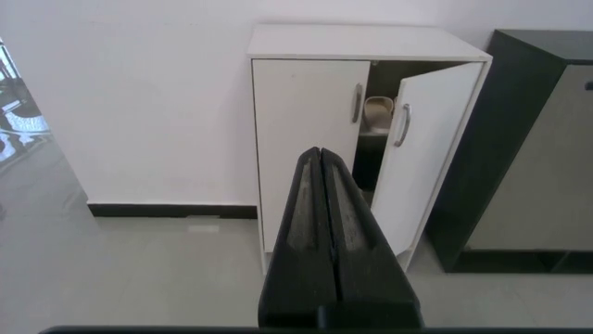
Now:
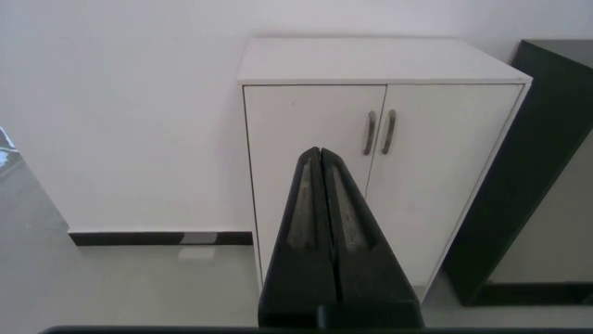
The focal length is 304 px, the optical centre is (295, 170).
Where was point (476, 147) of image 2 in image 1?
[449, 119]
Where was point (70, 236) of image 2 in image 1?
[89, 206]
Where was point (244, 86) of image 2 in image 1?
[252, 60]
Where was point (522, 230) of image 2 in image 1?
[493, 197]
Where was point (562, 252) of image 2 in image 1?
[531, 220]
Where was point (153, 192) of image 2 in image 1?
[166, 166]
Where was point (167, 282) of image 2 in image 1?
[177, 248]
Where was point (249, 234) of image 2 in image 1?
[254, 208]
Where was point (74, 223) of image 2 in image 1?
[93, 194]
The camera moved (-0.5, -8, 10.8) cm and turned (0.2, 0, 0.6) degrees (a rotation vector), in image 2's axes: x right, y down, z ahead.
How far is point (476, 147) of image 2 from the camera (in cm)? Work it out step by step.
In image 1: (449, 119)
Lens distortion: small
Without the rotation = (449, 119) rotated by (-0.2, 0, -0.6) degrees = (448, 118)
Disparity in y = 118 - 147 = -29 px
Pixels from centre = 118 - 170 = -52 px
Depth = (focal length * move down - pixels from centre * move ahead) / disparity = (304 * (-8) - (-52) * 10.8) / (-29) = (-2432 - (-561.6)) / (-29) = -1870.4 / (-29) = 64.5 cm
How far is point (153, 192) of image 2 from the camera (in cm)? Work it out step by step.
In image 1: (166, 166)
Lens distortion: small
Without the rotation = (166, 166) rotated by (-0.2, 0, -0.6) degrees = (166, 168)
Disparity in y = 168 - 192 = -24 px
Pixels from centre = 168 - 170 = -2 px
Depth = (focal length * move down - pixels from centre * move ahead) / disparity = (304 * (-8) - (-2) * 10.8) / (-24) = (-2432 - (-21.6)) / (-24) = -2410.4 / (-24) = 100.4 cm
